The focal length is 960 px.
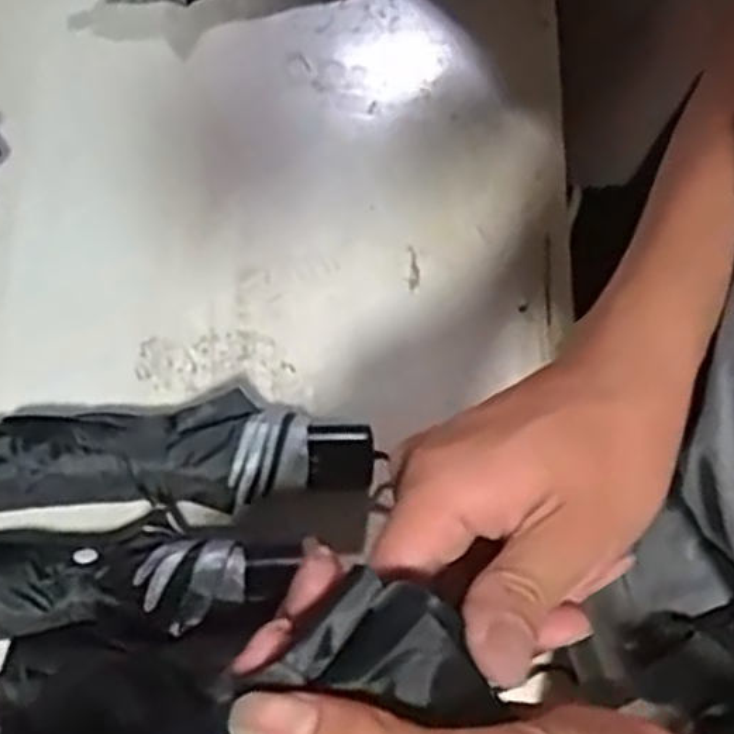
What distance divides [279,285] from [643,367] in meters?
0.364

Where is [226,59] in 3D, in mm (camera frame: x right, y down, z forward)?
(-105, -228, 717)

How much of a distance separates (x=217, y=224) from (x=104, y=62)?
163 millimetres

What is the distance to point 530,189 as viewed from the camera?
67.9cm

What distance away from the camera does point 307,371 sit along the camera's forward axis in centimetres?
61.5

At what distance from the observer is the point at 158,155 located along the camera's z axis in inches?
26.89

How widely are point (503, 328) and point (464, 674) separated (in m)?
0.398

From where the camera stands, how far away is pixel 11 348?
1.988ft

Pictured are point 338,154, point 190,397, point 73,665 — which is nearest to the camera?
point 73,665

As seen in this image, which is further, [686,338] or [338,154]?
[338,154]

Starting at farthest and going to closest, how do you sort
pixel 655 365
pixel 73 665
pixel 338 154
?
1. pixel 338 154
2. pixel 73 665
3. pixel 655 365

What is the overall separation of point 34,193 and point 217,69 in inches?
6.47

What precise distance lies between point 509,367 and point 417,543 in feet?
1.137

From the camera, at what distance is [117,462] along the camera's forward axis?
536 mm

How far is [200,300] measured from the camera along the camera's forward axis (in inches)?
24.84

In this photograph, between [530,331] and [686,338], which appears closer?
[686,338]

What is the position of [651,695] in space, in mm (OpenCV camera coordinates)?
(129, 149, 431)

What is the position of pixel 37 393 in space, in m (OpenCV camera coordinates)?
(-0.208, 0.017, 0.599)

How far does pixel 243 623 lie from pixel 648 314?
0.942ft

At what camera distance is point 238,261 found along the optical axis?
0.646 meters

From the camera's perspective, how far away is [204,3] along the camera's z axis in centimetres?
72.4

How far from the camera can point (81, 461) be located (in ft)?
1.756

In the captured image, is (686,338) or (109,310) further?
(109,310)
